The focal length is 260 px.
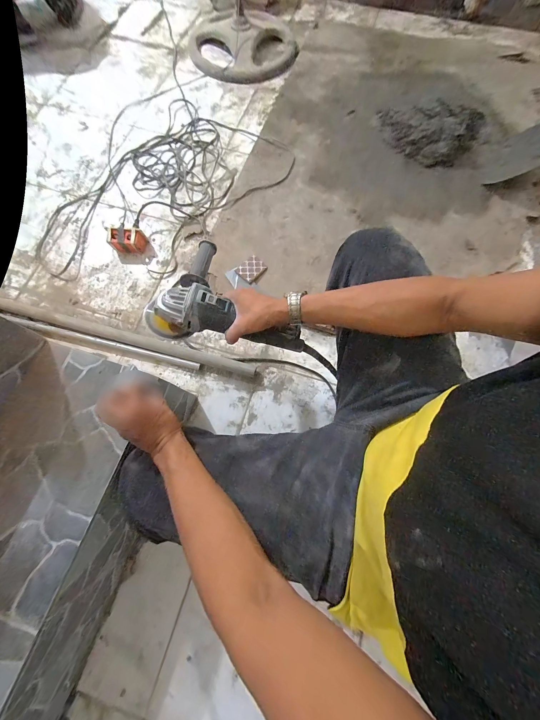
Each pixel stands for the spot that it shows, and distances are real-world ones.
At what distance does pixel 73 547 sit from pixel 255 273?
30.14 inches

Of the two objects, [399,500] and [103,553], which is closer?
[399,500]

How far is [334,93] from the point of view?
1.03 meters

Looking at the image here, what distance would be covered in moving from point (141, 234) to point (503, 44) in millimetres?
1827

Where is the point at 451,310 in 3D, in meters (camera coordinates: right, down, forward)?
(0.237, -0.065, 0.338)

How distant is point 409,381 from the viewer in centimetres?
42.4

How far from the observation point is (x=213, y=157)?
3.303 feet

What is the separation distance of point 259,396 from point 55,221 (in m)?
0.94

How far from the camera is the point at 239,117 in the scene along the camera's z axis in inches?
41.95

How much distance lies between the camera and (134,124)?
1028 mm

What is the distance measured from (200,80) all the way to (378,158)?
81.8cm

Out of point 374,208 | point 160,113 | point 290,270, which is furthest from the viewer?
point 160,113

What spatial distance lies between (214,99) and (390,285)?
4.125 feet

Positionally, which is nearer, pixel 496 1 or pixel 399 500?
pixel 399 500

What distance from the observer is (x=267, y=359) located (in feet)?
2.58

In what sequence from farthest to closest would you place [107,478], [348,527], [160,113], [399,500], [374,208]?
[160,113] → [374,208] → [107,478] → [348,527] → [399,500]

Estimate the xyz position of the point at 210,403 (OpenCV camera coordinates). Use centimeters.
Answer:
(-17.1, 12.5, 74.7)

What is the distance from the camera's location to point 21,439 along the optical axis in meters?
0.47

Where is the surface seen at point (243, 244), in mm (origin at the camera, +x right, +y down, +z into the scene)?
(-90, -382, 860)

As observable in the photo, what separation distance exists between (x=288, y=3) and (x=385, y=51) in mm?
612

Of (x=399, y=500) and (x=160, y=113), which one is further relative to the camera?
(x=160, y=113)

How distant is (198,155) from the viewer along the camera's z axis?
1.00 meters

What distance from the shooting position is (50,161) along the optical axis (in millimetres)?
966
